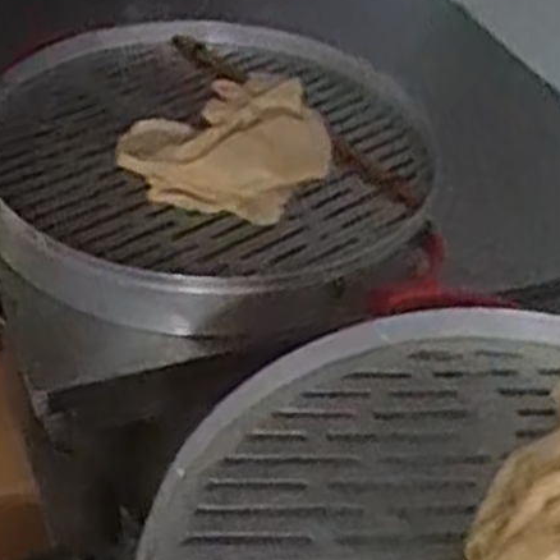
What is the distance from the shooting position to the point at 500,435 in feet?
2.141

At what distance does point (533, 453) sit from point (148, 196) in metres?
0.488

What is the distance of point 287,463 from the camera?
0.617m

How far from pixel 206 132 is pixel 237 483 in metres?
0.502

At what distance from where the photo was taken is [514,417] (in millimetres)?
666

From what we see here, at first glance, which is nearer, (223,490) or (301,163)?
(223,490)

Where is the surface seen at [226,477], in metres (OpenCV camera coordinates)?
(-0.031, 0.116, 0.601)

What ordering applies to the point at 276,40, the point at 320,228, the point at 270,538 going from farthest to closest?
the point at 276,40 → the point at 320,228 → the point at 270,538

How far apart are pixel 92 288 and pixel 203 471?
0.324 m

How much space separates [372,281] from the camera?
0.920 m

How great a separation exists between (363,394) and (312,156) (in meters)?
0.412

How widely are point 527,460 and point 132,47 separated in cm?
79.3

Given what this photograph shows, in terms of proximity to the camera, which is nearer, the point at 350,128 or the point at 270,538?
the point at 270,538

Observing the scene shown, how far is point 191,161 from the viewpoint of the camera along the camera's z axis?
1.007 meters

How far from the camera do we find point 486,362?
0.700 metres

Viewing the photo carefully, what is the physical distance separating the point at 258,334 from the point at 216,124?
0.246m

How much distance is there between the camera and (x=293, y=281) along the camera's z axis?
2.912ft

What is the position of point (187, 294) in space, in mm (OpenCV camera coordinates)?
(-78, 12, 868)

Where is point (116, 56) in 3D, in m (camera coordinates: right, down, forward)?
(-0.196, -0.268, 1.238)

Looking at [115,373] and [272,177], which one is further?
[272,177]

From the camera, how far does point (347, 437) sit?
0.642 m

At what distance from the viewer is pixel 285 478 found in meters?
0.610

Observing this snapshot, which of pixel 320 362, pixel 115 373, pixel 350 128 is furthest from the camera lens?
pixel 350 128
